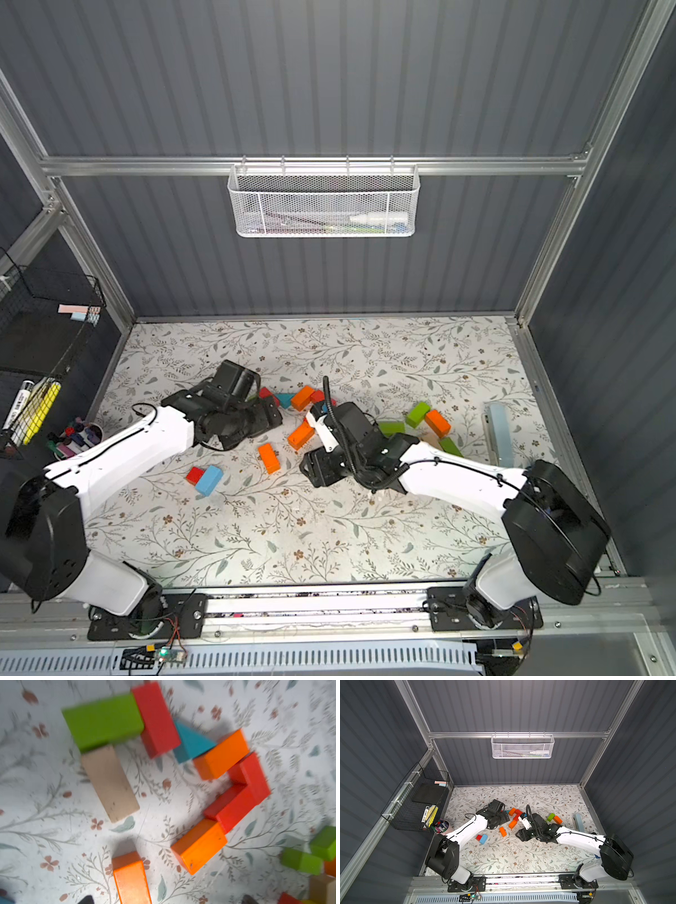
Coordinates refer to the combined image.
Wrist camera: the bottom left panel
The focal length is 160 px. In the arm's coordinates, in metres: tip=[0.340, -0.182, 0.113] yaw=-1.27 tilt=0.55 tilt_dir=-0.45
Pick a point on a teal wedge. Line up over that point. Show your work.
Teal wedge: pixel (193, 741)
Going straight down, the gripper lands at: (138, 859)
Offset right in the image ≈ 0.058 m
Offset up in the image ≈ 0.113 m
Image right, in the arm's axes = (cos(yaw), sin(yaw)) = (cos(-1.27), sin(-1.27)) = (0.296, -0.955)
Image up, in the arm's axes = (-sin(yaw), cos(yaw)) = (0.955, 0.296)
Move = offset right × image right + offset up × image up = 0.058 × (0.296, -0.955) + 0.113 × (0.955, 0.296) = (0.125, -0.022) m
New position = tip + move = (0.340, -0.182) + (0.125, -0.022) = (0.465, -0.204) m
Length of the move = √(0.125² + (-0.022)²) = 0.127 m
Lined up already (within 0.02 m)? 0.127 ≥ 0.02, so no
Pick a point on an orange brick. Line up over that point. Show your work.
Orange brick: pixel (133, 887)
Going straight down, the gripper lands at: (138, 859)
Offset right in the image ≈ -0.005 m
Offset up in the image ≈ -0.024 m
Image right, in the arm's axes = (cos(yaw), sin(yaw)) = (cos(-1.27), sin(-1.27)) = (0.296, -0.955)
Image up, in the arm's axes = (-sin(yaw), cos(yaw)) = (0.955, 0.296)
Move = offset right × image right + offset up × image up = -0.005 × (0.296, -0.955) + (-0.024) × (0.955, 0.296) = (-0.024, -0.002) m
New position = tip + move = (0.340, -0.182) + (-0.024, -0.002) = (0.316, -0.184) m
Length of the move = √((-0.024)² + (-0.002)²) = 0.024 m
Lined up already (within 0.02 m)? 0.024 ≥ 0.02, so no
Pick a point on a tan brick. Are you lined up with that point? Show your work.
Tan brick: pixel (110, 782)
Going straight down, the gripper lands at: (138, 859)
Offset right in the image ≈ -0.024 m
Offset up in the image ≈ 0.070 m
Image right, in the arm's axes = (cos(yaw), sin(yaw)) = (cos(-1.27), sin(-1.27)) = (0.296, -0.955)
Image up, in the arm's axes = (-sin(yaw), cos(yaw)) = (0.955, 0.296)
Move = offset right × image right + offset up × image up = -0.024 × (0.296, -0.955) + 0.070 × (0.955, 0.296) = (0.060, 0.044) m
New position = tip + move = (0.340, -0.182) + (0.060, 0.044) = (0.400, -0.138) m
Length of the move = √(0.060² + 0.044²) = 0.074 m
Lined up (within 0.02 m)? 0.074 ≥ 0.02, so no
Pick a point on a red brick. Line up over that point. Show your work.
Red brick: pixel (155, 718)
Going straight down, the gripper lands at: (138, 859)
Offset right in the image ≈ 0.017 m
Offset up in the image ≈ 0.127 m
Image right, in the arm's axes = (cos(yaw), sin(yaw)) = (cos(-1.27), sin(-1.27)) = (0.296, -0.955)
Image up, in the arm's axes = (-sin(yaw), cos(yaw)) = (0.955, 0.296)
Move = offset right × image right + offset up × image up = 0.017 × (0.296, -0.955) + 0.127 × (0.955, 0.296) = (0.126, 0.021) m
New position = tip + move = (0.340, -0.182) + (0.126, 0.021) = (0.466, -0.161) m
Length of the move = √(0.126² + 0.021²) = 0.128 m
Lined up already (within 0.02 m)? 0.128 ≥ 0.02, so no
